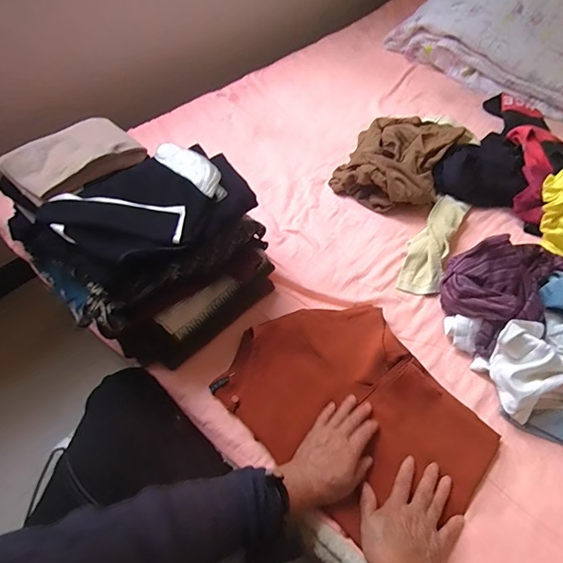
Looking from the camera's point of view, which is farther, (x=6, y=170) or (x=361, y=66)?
(x=361, y=66)

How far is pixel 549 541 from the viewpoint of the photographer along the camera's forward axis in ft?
1.611

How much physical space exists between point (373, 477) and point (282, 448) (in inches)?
5.19

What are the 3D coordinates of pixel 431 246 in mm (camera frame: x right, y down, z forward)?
(305, -71, 760)

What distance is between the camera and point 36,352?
3.901ft

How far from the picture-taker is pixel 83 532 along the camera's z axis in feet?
0.935

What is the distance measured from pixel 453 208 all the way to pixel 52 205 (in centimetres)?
77.1

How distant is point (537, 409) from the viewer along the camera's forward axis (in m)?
0.573

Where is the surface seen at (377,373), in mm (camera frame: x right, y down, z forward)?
(155, 148, 601)

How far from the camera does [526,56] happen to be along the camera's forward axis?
1.150 metres

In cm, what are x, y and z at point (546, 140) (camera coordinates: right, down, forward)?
(64.3, -34.2, 90.6)

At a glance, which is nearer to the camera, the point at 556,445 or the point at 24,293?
the point at 556,445

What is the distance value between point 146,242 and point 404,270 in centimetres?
49.4

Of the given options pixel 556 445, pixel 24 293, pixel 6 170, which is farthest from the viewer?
pixel 24 293

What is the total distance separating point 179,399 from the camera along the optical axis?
57.7 cm

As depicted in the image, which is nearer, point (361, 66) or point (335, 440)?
point (335, 440)

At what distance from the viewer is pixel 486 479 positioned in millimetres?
533

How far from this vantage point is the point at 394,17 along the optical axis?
1592 mm

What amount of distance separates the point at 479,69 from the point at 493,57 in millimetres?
47

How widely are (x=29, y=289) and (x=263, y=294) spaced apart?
0.992 m

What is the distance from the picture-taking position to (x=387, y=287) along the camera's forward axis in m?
0.729

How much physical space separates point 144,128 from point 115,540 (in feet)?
3.393

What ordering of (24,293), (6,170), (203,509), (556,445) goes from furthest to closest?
(24,293), (6,170), (556,445), (203,509)
